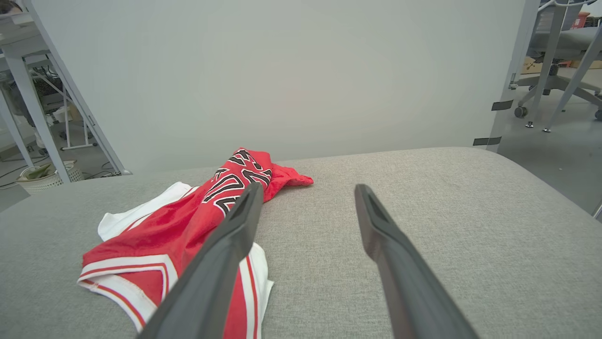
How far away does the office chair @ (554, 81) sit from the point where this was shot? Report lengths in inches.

I'd say 52.7 inches.

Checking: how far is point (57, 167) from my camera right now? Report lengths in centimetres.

Depth: 104.6 centimetres.

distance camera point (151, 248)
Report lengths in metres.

About 0.274 metres.

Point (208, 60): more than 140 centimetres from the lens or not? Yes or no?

no

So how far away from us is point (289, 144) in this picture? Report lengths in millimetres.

Depth: 674 millimetres.

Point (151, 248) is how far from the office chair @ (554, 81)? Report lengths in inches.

They're about 84.6 inches apart.

